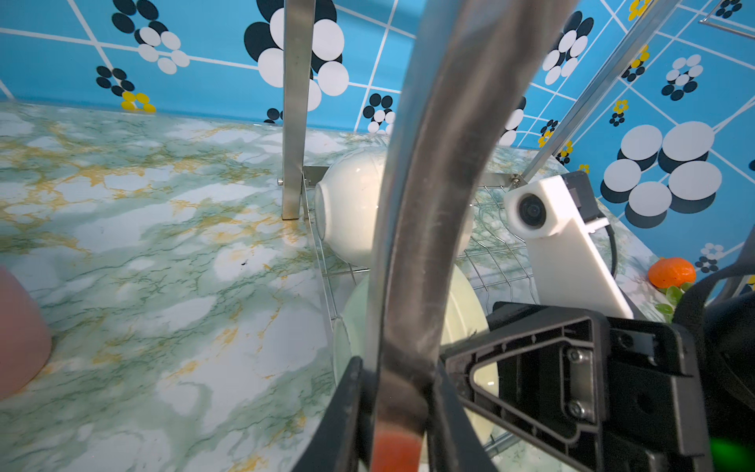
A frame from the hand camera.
- sideways offset of the cream-white bowl seen at (347, 190) from fingertips: Left 0.036 meters.
- axial distance tip to the cream-white bowl seen at (347, 190): 0.151 meters.
- up-down alignment to the cream-white bowl seen at (347, 190), tool frame: Up 0.009 meters.
